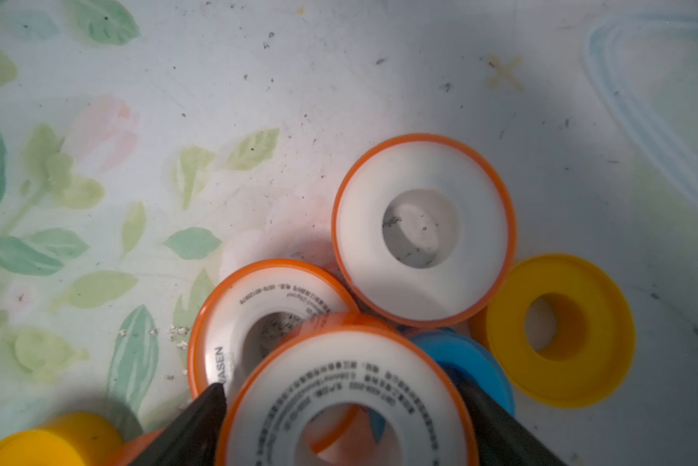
If the orange-rimmed roll located at (274,293) and the blue roll located at (458,353) were packed into a tray keeping their left-to-right order from the photo, which end would the blue roll located at (458,353) go in, left or right?
Answer:
Right.
Taking horizontal pixel position as a number rising toward the right, does the orange-rimmed roll located at (274,293) score lower than the blue roll located at (458,353)?
Answer:
Yes.
